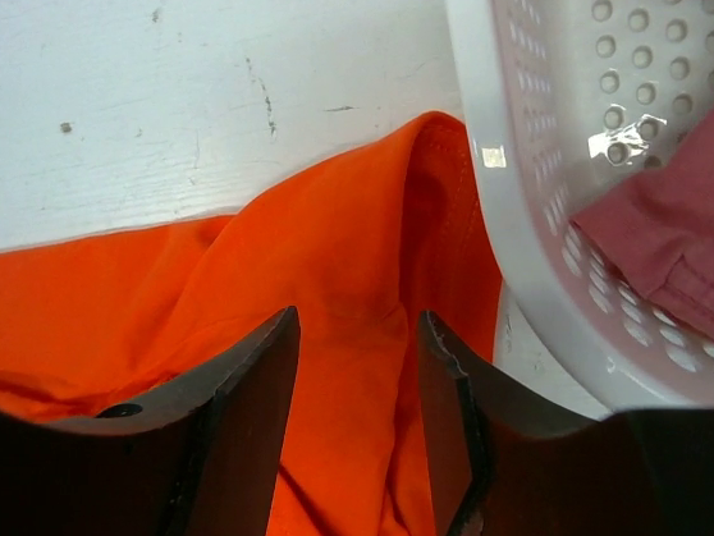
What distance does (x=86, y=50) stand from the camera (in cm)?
23.7

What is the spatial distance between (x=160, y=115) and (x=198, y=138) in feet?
0.074

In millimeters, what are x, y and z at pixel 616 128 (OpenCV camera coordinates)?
(89, -48, 168)

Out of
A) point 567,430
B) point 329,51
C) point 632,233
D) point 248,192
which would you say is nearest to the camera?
point 567,430

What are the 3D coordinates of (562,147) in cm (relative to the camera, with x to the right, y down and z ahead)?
(7.3, -4.3, 17.4)

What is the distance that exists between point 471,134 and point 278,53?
0.132 meters

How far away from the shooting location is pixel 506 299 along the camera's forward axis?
19.3 centimetres

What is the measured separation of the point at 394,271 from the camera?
0.179 meters

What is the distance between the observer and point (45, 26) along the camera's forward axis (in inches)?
9.54

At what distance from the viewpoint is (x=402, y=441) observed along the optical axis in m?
0.207

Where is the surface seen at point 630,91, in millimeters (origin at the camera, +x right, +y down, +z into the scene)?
(92, -60, 164)

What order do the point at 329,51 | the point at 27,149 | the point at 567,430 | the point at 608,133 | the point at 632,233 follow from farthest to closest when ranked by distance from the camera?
the point at 27,149 > the point at 329,51 > the point at 608,133 > the point at 632,233 > the point at 567,430

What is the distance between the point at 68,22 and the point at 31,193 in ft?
0.286

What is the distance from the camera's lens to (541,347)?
7.51 inches

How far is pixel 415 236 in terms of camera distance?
19.1 cm

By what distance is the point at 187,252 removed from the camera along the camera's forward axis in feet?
0.712

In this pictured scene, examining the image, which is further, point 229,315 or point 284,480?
point 284,480

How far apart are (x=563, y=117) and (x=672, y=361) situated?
9.6cm

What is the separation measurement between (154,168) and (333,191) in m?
0.103

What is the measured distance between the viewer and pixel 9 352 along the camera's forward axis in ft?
0.914

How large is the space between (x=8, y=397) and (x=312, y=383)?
0.180 meters

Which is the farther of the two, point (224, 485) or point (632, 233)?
point (632, 233)

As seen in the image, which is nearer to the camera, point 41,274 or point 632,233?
point 632,233
